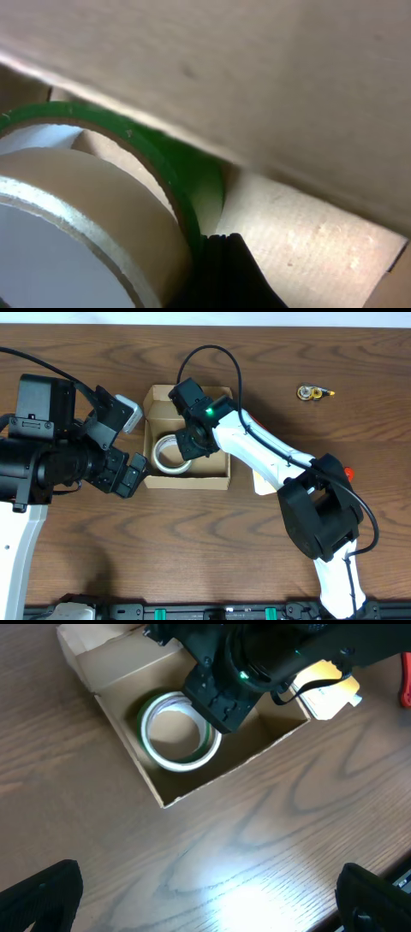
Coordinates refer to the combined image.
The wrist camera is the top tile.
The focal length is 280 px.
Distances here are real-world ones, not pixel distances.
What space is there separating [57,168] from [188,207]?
3.9 cm

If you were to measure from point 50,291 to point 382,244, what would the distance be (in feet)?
0.466

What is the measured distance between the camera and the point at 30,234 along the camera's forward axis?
10.0 centimetres

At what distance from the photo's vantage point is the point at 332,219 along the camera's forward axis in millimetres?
128

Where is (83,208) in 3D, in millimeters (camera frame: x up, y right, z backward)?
(-13, -29, -69)

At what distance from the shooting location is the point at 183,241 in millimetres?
87

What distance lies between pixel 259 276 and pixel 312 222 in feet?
0.256

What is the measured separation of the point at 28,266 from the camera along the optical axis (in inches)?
4.09

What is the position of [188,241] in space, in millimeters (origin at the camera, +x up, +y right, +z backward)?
(-28, -5, -90)

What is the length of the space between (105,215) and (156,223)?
0.016 metres

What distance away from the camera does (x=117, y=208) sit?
74 millimetres

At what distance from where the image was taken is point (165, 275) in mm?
76

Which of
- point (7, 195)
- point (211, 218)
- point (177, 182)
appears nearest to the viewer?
point (7, 195)

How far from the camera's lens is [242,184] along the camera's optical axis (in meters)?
0.133

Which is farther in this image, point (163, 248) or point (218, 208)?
point (218, 208)

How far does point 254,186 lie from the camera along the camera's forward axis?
132 mm

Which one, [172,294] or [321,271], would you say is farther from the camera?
[321,271]
